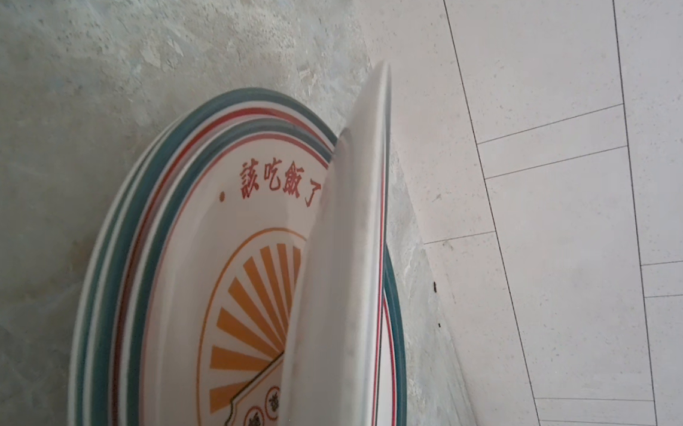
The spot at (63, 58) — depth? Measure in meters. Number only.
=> 0.114
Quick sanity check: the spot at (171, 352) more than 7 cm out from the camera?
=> Yes.
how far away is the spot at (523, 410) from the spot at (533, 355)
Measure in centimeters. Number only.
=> 9.3
